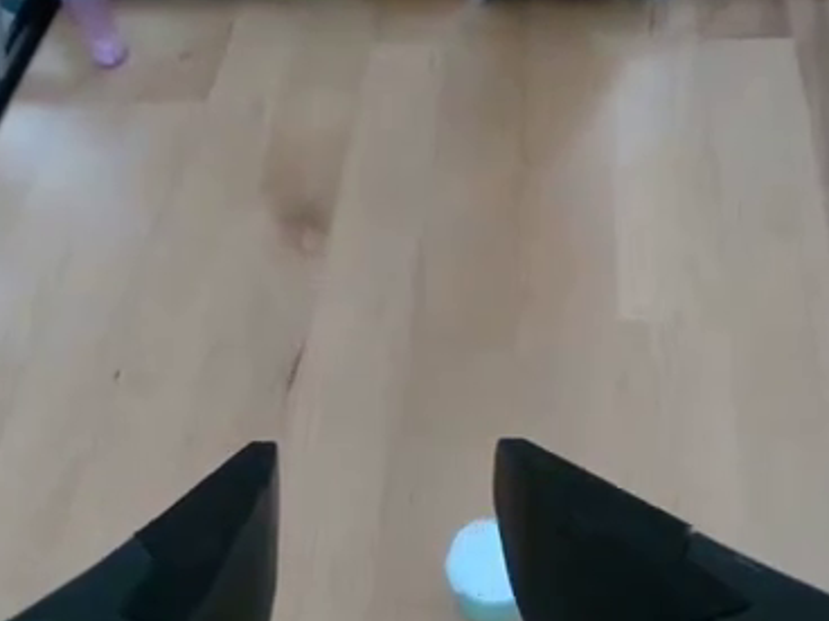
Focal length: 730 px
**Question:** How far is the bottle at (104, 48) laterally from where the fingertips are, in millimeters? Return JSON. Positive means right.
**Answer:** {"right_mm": -157}

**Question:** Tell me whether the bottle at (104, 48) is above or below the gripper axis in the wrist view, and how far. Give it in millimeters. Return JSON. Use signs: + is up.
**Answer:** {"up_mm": 74}

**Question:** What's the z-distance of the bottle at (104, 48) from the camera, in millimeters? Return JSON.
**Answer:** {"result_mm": 471}

